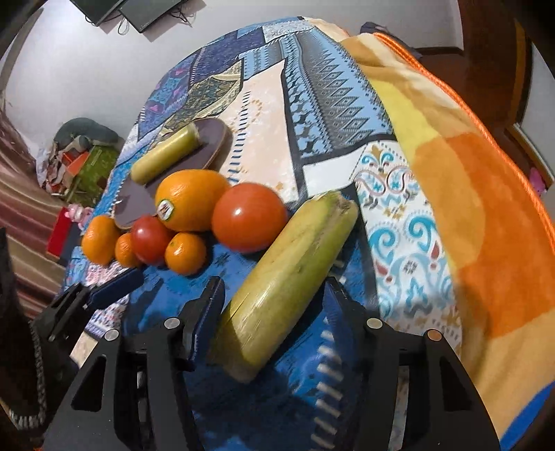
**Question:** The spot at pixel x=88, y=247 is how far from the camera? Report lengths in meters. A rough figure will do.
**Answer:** ~0.20 meters.

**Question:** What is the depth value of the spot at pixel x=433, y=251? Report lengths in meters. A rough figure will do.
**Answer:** ~0.09 meters.

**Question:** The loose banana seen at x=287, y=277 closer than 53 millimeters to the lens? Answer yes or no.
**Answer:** No.

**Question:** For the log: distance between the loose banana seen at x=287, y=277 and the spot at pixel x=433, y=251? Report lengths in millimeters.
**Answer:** ~82 millimeters.

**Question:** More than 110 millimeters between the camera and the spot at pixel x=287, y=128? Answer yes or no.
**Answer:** Yes.

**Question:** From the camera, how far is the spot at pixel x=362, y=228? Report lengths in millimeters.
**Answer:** ~119 millimeters.

